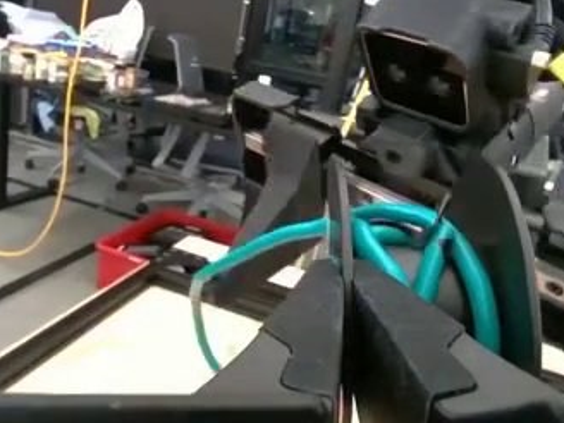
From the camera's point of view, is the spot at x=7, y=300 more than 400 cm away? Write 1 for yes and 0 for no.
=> 0
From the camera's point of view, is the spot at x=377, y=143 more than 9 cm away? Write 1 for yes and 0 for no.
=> 1
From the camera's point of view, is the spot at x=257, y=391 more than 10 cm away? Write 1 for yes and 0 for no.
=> 0
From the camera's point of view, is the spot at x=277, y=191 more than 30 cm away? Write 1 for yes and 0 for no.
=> 0
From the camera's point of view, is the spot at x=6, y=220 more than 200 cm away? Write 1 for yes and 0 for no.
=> 1
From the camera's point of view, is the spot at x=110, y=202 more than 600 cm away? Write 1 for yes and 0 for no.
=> 0
